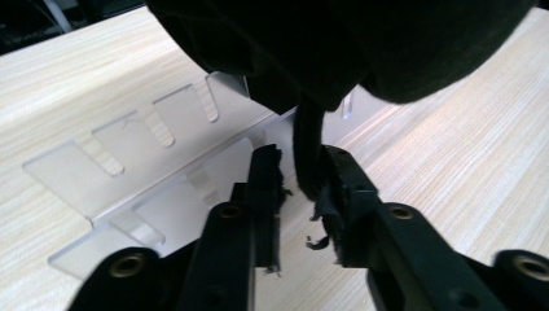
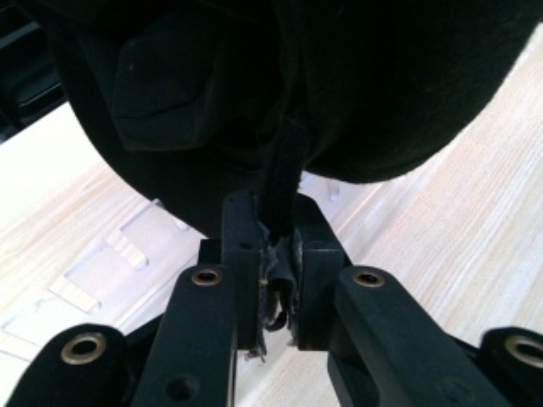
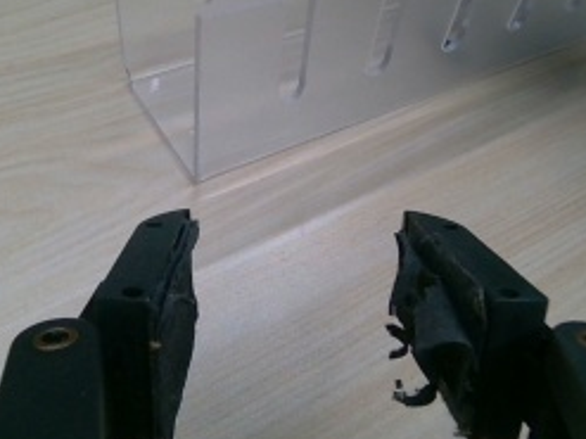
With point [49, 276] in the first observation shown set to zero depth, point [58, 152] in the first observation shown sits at -27 millimetres.
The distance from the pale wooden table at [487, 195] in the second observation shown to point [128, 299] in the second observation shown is 259 millimetres.
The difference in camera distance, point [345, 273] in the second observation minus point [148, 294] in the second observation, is -169 millimetres.
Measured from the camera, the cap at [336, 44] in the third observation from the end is 65 millimetres away.
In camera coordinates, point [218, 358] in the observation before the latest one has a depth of 53 millimetres.
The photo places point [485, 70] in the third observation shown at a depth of 247 millimetres.
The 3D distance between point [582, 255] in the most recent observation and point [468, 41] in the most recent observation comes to 96 millimetres.
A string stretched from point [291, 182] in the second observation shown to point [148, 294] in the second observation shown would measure 195 millimetres.
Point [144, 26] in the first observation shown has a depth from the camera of 381 millimetres.
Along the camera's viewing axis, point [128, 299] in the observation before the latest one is 233 millimetres out.
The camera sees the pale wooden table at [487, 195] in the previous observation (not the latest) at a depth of 275 millimetres.
